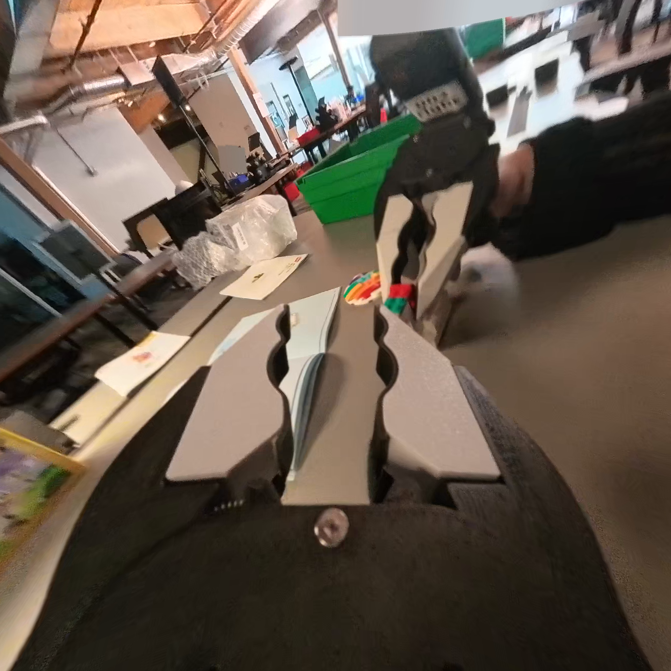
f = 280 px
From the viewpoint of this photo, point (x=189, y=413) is 8cm away.
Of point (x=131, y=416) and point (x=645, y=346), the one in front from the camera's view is point (x=645, y=346).
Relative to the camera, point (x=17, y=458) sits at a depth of 28cm.
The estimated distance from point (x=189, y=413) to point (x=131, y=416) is 38cm.
